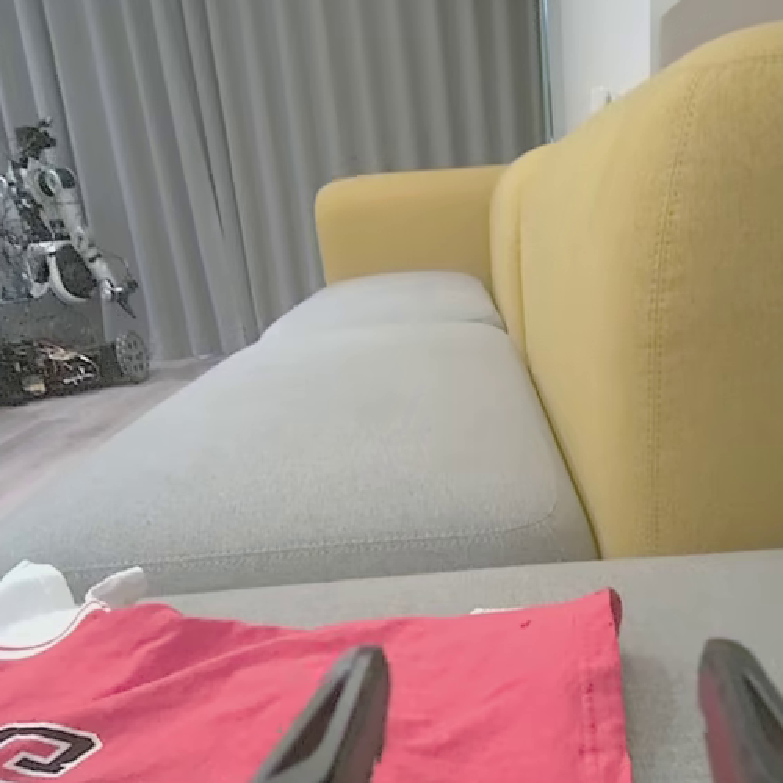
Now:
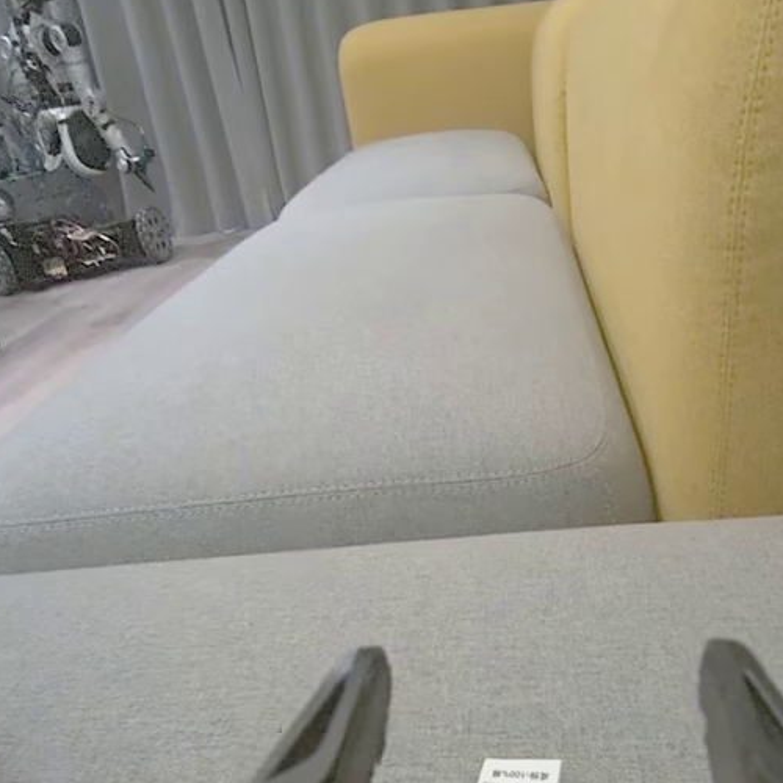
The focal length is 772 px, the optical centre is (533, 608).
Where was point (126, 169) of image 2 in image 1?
[109, 298]
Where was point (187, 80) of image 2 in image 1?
[171, 222]
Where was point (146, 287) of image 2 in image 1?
[123, 403]
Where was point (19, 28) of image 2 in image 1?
[16, 171]
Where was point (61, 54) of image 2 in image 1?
[55, 194]
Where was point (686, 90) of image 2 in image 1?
[614, 228]
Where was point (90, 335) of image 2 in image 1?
[67, 445]
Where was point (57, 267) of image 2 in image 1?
[36, 384]
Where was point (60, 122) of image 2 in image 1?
[49, 254]
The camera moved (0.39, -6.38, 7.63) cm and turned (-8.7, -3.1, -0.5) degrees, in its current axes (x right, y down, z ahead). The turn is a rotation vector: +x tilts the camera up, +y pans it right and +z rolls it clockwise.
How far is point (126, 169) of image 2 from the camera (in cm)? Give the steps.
Same point in image 1: (109, 298)
Lens distortion: small
Corrected for the turn = (109, 298) rotated by (8.7, 3.1, 0.5) degrees = (135, 160)
Disparity in x = 135 - 126 = 9 px, too small to triangulate
Depth ~ 286.5 cm
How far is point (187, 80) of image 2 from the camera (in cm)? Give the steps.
Same point in image 1: (171, 222)
Lens distortion: too large to triangulate
Depth ~ 307.4 cm
